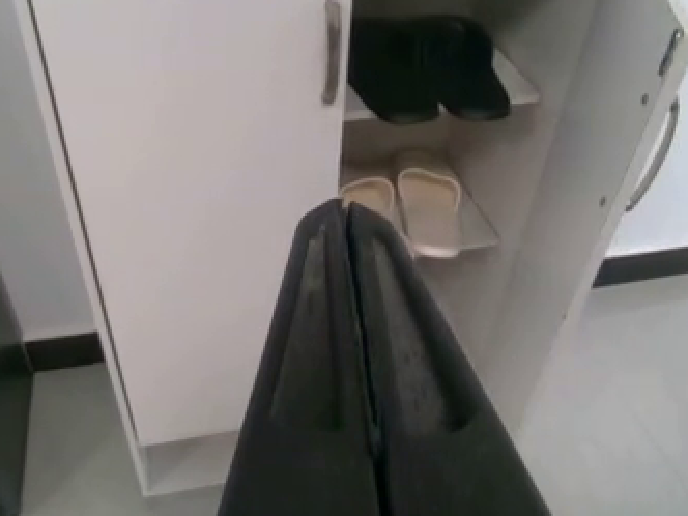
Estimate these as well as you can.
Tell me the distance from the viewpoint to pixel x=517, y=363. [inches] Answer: about 34.1 in
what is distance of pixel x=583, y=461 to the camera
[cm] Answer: about 101.0 cm
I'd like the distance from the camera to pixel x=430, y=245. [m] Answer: about 0.786 m
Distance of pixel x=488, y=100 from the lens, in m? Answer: about 0.663 m
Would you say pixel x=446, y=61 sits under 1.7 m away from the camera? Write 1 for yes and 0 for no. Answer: 1
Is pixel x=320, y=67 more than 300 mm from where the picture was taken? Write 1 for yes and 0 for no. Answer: 1
